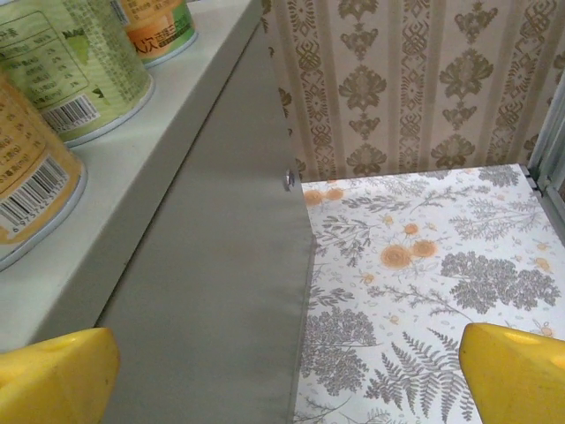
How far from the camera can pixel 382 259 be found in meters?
0.491

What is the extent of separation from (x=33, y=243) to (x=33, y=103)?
0.220 feet

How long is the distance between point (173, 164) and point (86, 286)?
0.070 meters

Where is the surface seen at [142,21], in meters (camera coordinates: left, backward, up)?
(0.083, -0.198, 0.110)

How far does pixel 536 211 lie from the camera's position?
49.0 cm

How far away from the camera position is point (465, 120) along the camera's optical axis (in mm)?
529

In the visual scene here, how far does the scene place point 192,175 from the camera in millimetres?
179

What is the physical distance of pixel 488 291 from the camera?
42.8 cm

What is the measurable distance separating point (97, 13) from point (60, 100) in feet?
0.136

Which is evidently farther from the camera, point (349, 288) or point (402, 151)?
point (402, 151)

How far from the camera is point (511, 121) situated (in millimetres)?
522

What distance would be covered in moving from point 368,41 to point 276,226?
0.977 ft

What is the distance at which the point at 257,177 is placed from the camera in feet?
0.921

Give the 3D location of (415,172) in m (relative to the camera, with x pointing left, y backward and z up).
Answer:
(-0.232, -0.613, 0.070)

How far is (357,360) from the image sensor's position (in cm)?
40.6

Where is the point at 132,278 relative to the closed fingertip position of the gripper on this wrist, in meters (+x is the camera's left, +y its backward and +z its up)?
(0.061, -0.042, 0.009)

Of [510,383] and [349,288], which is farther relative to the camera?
[349,288]

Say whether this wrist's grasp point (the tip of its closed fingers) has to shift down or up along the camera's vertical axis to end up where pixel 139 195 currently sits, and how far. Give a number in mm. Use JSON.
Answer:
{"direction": "up", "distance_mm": 42}

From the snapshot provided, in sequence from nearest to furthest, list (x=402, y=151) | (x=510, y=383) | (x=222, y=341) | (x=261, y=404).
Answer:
1. (x=510, y=383)
2. (x=222, y=341)
3. (x=261, y=404)
4. (x=402, y=151)

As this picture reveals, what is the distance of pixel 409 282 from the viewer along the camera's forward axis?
1.508 ft

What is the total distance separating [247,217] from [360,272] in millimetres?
276

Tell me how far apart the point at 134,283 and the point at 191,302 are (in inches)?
1.81

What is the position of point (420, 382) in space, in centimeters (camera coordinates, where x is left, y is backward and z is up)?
(-15.0, -37.7, -18.9)

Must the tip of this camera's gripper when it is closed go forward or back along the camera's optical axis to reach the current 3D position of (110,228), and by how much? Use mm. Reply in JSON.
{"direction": "forward", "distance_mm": 32}

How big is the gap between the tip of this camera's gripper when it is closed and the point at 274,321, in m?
0.237

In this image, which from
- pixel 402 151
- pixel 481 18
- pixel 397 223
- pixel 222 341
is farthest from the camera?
pixel 402 151

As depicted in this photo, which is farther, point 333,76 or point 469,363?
point 333,76
